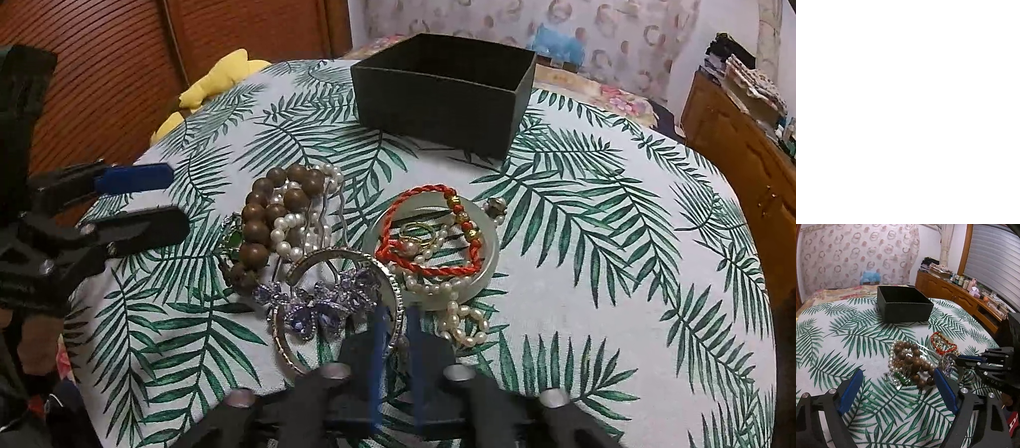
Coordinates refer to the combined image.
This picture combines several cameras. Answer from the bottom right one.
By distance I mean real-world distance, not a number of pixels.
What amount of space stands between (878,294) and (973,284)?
1.566m

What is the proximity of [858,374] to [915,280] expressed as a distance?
2.450 metres

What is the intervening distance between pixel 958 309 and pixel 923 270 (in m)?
1.943

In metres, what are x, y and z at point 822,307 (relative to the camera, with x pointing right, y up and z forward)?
(-0.281, 0.100, 0.259)

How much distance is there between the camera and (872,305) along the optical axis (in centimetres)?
30.8

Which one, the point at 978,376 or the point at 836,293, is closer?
the point at 978,376

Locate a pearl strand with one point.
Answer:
(892, 351)

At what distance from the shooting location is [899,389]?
14.6 cm

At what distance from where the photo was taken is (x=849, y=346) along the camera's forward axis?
181 mm

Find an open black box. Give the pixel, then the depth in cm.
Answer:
(904, 305), 23.3 cm

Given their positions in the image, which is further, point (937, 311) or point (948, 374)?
point (937, 311)

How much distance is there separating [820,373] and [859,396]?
3.24 inches

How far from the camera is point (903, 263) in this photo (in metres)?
1.769

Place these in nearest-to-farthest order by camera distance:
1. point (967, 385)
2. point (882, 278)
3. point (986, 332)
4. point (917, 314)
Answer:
point (967, 385)
point (917, 314)
point (986, 332)
point (882, 278)

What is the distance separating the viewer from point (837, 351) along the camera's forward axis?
166 millimetres

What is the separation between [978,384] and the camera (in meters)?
0.177

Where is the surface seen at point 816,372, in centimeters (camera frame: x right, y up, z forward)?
(-15.5, -6.1, 12.2)

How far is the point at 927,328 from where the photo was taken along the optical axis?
0.276 meters

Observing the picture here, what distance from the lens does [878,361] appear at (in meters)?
0.174
